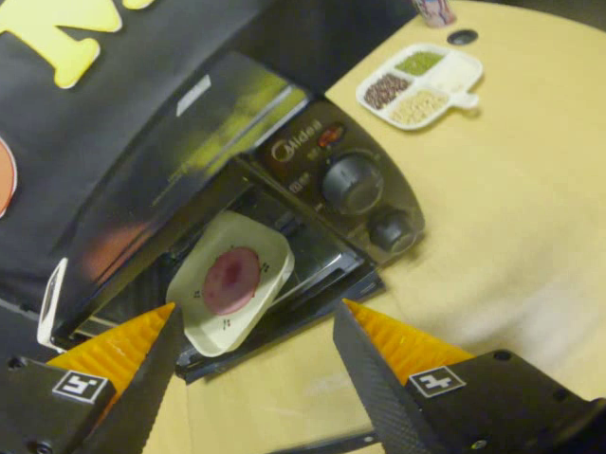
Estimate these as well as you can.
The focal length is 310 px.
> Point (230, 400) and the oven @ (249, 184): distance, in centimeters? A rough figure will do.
29 centimeters
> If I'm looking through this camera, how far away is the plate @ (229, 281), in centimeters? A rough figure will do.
28 centimeters
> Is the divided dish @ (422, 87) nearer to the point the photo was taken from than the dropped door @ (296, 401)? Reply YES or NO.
NO
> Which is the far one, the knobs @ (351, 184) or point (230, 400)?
point (230, 400)
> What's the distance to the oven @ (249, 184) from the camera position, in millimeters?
157 millimeters
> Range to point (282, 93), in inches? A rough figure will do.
6 inches
